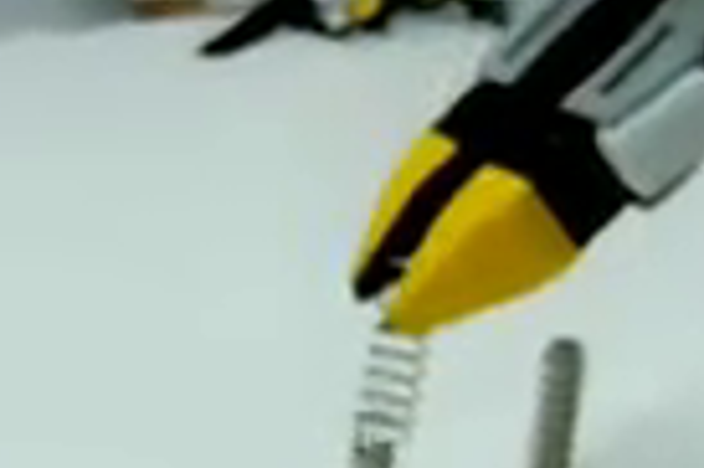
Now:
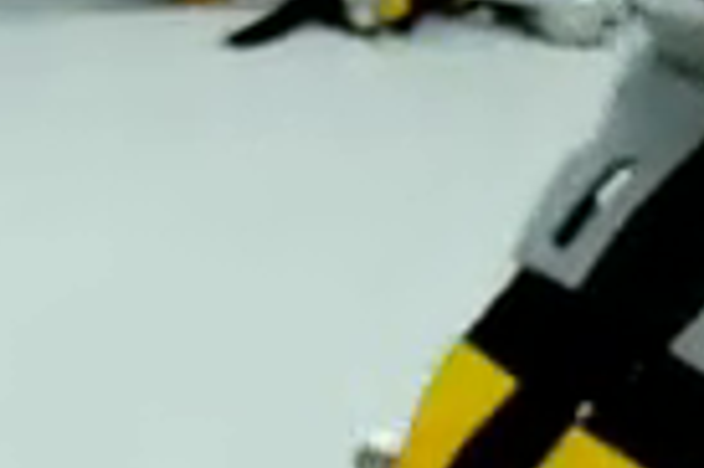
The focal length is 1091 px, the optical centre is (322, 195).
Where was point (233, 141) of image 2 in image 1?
[208, 150]
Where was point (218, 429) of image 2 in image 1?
[215, 435]
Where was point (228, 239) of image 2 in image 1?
[213, 245]
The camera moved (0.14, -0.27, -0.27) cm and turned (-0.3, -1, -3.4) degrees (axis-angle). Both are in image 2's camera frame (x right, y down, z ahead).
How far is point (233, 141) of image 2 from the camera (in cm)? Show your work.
In image 1: (208, 150)
Lens distortion: small
Without the rotation = (208, 150) rotated by (0.3, 1, 3.4) degrees = (230, 138)
Shift in x = 230 - 233 = -3 px, too small to triangulate
Depth by eye ≈ 79.4 cm
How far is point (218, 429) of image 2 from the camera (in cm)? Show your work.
In image 1: (215, 435)
Lens distortion: small
Without the rotation = (215, 435) rotated by (0.3, 1, 3.4) degrees = (220, 422)
Shift in y = 422 - 429 = -7 px, too small to triangulate
Depth by eye ≈ 40.2 cm
